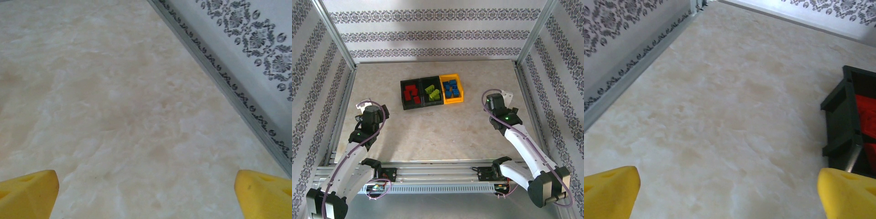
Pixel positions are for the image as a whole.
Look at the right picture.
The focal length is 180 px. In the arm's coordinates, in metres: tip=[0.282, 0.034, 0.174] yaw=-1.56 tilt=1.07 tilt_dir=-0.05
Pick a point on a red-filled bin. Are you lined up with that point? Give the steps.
Red-filled bin: at (844, 119)
Where the gripper would land, going straight down: (714, 211)
Gap right in the image ~ 0.181 m
Gap up in the image ~ 0.113 m
Image right, in the arm's axes = (cos(yaw), sin(yaw)) = (cos(-1.56), sin(-1.56)) = (0.011, -1.000)
Image up, in the arm's axes = (-sin(yaw), cos(yaw)) = (1.000, 0.011)
Move = gap right * image right + gap up * image up = 0.181 * (0.011, -1.000) + 0.113 * (1.000, 0.011) = (0.115, -0.180) m
New position = tip + move = (0.282, 0.034) + (0.115, -0.180) = (0.397, -0.146) m
Length of the move = sqrt(0.115**2 + (-0.180)**2) = 0.214 m
Lined up (within 0.02 m)? 0.214 >= 0.02, so no
